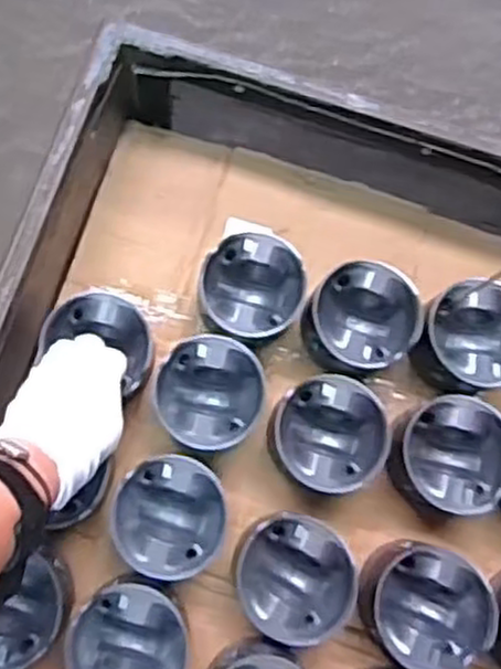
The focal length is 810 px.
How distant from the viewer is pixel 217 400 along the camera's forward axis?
2.258ft

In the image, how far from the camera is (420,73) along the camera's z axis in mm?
1391

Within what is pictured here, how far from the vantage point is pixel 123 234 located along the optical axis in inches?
29.01

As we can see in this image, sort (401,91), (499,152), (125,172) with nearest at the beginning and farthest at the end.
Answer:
(499,152), (125,172), (401,91)

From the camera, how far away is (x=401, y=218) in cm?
75.4

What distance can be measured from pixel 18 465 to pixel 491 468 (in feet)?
1.251

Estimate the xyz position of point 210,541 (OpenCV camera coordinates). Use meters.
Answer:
(-0.032, 0.157, 0.654)

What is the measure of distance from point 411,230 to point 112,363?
308 mm

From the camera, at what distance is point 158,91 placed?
0.717 m

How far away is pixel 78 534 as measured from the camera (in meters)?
0.701

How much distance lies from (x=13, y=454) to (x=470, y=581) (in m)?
0.356

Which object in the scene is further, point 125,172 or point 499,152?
point 125,172

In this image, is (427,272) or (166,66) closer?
(166,66)

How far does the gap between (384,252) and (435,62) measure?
2.567 feet

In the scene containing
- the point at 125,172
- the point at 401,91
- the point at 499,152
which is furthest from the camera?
the point at 401,91

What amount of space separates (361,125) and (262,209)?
139mm

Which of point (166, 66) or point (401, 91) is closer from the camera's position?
point (166, 66)

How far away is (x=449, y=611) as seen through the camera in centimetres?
67.6

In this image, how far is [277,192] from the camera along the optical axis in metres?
0.756

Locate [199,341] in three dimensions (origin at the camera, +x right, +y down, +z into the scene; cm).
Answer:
(-4.2, 0.4, 65.7)

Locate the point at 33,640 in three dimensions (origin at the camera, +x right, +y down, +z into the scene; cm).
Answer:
(-16.2, 22.5, 63.0)

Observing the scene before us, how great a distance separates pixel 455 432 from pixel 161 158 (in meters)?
0.355

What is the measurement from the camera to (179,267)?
29.11 inches
